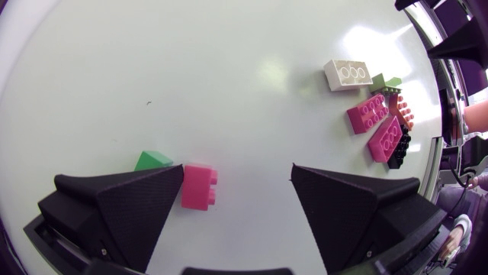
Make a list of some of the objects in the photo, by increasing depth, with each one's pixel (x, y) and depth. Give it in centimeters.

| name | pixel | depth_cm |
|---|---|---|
| green toy brick | [148, 160] | 11.0 |
| pink toy brick | [197, 193] | 11.1 |
| pink toy brick | [366, 114] | 15.5 |
| white toy brick | [341, 75] | 15.7 |

